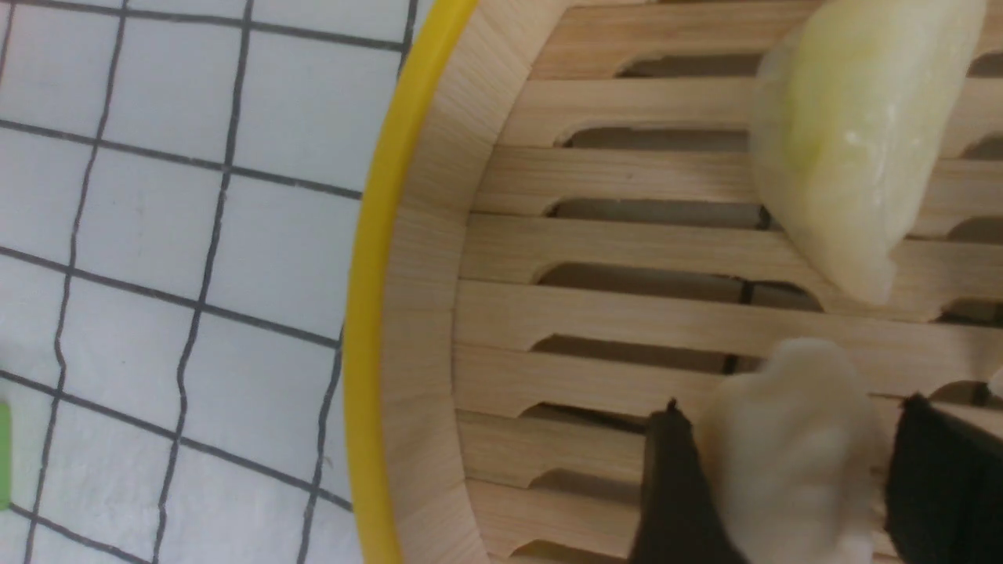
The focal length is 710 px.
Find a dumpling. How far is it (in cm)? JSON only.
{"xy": [862, 75], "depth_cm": 10.5}
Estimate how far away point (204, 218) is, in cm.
21.0
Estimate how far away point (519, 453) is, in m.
0.14
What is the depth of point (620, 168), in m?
0.13
